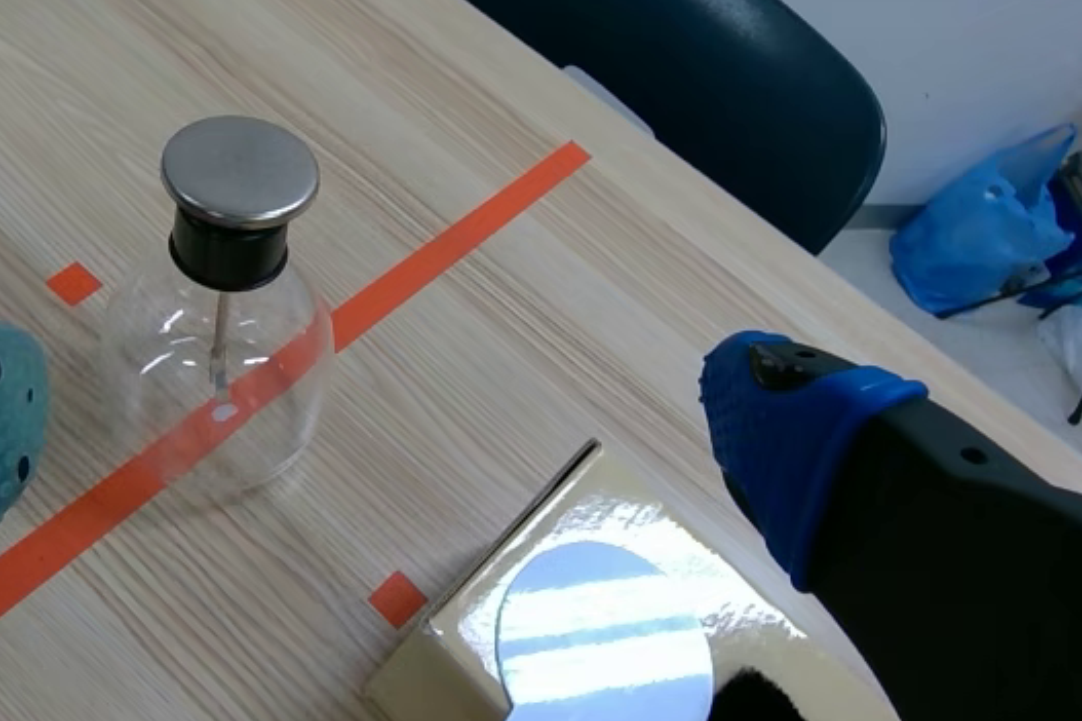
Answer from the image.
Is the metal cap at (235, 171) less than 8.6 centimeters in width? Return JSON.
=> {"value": true}
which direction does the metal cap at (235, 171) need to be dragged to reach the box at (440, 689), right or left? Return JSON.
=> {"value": "right"}
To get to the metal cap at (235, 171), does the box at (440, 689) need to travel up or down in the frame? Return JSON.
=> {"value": "up"}
